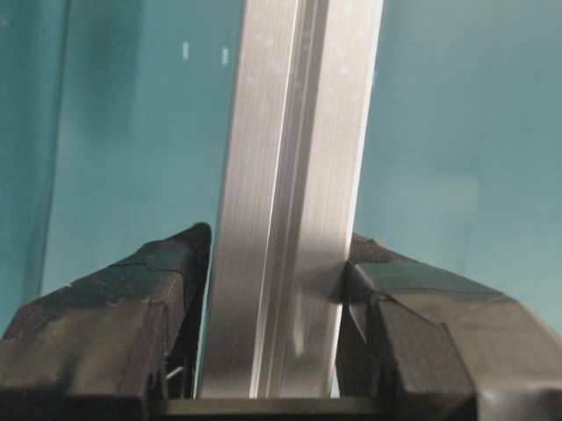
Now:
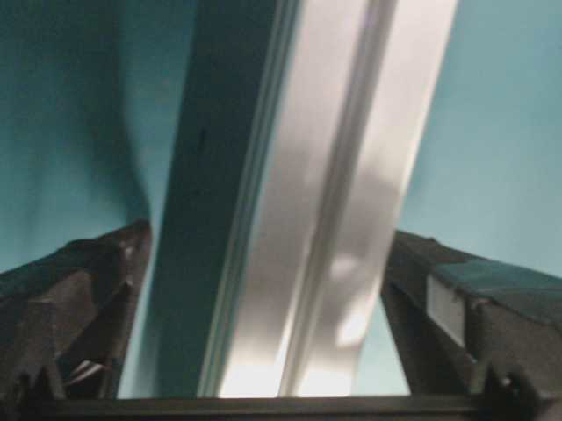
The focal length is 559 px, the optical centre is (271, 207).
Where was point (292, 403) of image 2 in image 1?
on the gripper
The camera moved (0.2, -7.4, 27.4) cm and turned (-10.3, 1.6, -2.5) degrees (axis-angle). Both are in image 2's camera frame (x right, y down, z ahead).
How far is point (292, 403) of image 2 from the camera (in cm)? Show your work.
In image 1: it moves with the camera, so can't triangulate
Depth by eye ≈ 7.8 cm
